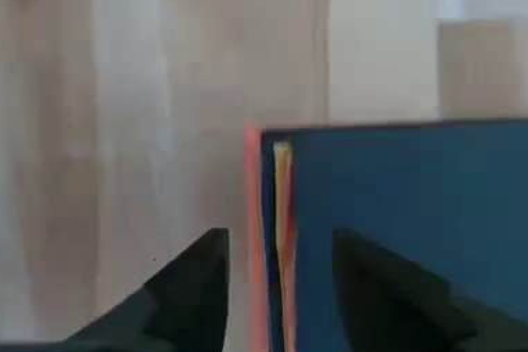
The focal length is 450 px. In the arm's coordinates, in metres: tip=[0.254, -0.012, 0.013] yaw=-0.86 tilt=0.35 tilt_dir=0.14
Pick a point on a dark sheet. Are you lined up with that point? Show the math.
Dark sheet: at (492, 221)
Going straight down, the gripper lands at: (260, 234)
Error right in the image ≈ 0.081 m
Error up in the image ≈ 0.002 m
Image right, in the arm's axes = (cos(yaw), sin(yaw)) = (cos(-0.86), sin(-0.86)) = (0.652, -0.758)
Image up, in the arm's axes = (-sin(yaw), cos(yaw)) = (0.758, 0.652)
Move = error right × image right + error up × image up = 0.081 × (0.652, -0.758) + 0.002 × (0.758, 0.652) = (0.054, -0.060) m
Goal = tip + move = (0.254, -0.012) + (0.054, -0.060) = (0.308, -0.072) m
Distance to move = √(0.054² + (-0.060)²) = 0.081 m
Lined up (within 0.02 m)? 0.081 ≥ 0.02, so no
